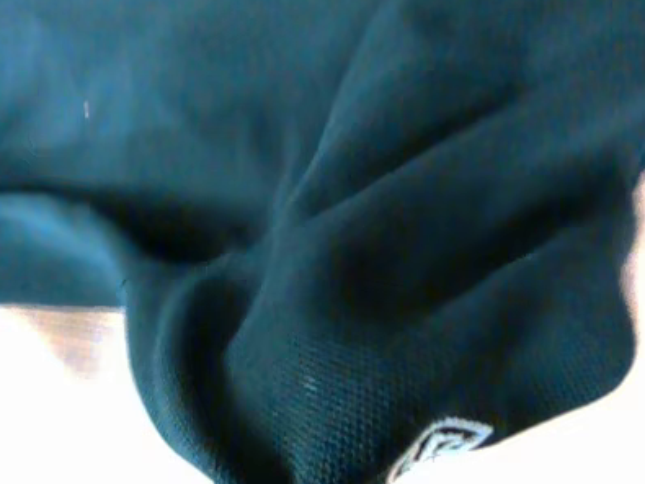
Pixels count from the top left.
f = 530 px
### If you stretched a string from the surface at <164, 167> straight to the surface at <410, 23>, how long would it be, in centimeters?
~15.0 cm.

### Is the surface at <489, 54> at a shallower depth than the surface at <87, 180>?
Yes.

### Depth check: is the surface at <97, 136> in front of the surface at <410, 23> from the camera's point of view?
No.

